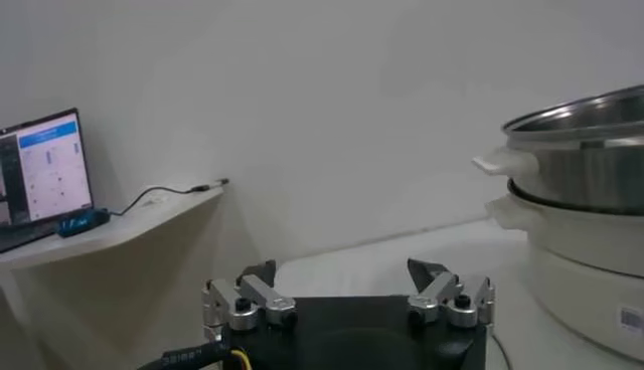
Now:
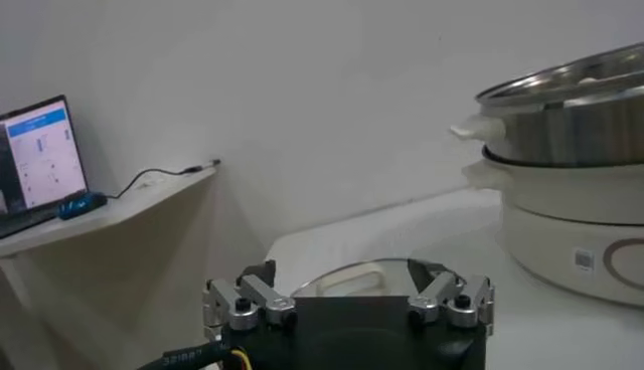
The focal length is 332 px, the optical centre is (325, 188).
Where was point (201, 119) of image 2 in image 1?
[212, 137]
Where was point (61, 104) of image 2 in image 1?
[73, 116]
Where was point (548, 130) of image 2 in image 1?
[590, 171]
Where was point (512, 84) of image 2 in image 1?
[542, 115]
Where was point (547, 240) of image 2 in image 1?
[585, 291]
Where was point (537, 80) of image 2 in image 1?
[569, 111]
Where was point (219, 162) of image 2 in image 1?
[227, 181]
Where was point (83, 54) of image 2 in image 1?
[98, 69]
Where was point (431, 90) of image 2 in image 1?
[448, 117]
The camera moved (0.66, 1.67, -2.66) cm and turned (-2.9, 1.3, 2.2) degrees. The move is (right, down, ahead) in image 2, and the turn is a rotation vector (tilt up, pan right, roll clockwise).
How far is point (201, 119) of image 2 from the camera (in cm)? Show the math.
In image 1: (212, 137)
Lens distortion: small
With the camera's turn undone = (212, 137) rotated by (2.9, -1.3, -2.2) degrees = (200, 124)
Parallax in y = 124 − 119 = 5 px, too small to triangulate
Depth by eye ≈ 76.1 cm
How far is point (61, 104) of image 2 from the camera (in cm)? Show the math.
In image 1: (73, 116)
Lens distortion: small
With the camera's turn undone = (73, 116) rotated by (2.9, -1.3, -2.2) degrees = (55, 107)
Parallax in x = 55 − 61 = -6 px, too small to triangulate
Depth by eye ≈ 75.3 cm
